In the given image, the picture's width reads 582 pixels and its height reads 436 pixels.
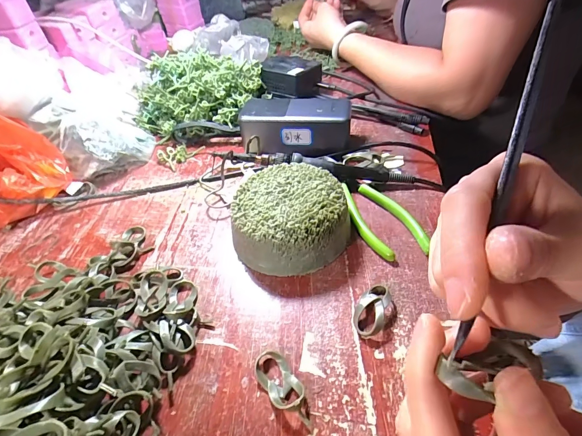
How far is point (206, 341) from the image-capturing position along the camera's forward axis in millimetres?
258

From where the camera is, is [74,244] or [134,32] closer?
[74,244]

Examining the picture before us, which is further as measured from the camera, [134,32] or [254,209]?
[134,32]

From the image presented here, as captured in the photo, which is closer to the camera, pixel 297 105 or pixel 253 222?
pixel 253 222

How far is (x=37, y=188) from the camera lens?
35.4 centimetres

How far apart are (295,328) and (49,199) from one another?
0.993ft

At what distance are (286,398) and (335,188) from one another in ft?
0.56

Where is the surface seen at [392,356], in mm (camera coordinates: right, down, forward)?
(71, 97, 238)

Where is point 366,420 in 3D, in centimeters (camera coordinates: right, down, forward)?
(4.7, 12.7, 21.2)

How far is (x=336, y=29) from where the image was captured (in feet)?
1.73

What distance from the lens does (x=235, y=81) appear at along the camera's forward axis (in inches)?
17.44

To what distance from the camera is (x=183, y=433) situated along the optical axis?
21.5 centimetres

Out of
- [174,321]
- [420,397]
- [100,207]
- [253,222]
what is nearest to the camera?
[420,397]

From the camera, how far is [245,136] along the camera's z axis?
0.41 metres

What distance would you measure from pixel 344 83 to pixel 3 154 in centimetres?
45.8

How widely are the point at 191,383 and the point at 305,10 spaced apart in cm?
60.1

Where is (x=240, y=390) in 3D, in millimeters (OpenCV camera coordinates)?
(-34, 118, 231)

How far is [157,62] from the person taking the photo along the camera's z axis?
1.437 ft

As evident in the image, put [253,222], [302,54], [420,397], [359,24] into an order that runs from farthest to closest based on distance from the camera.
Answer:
[302,54], [359,24], [253,222], [420,397]

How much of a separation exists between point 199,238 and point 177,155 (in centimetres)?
14.3

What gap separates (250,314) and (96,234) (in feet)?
0.64

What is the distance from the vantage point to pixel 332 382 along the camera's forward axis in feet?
0.75

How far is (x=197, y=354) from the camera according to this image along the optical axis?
0.25 m
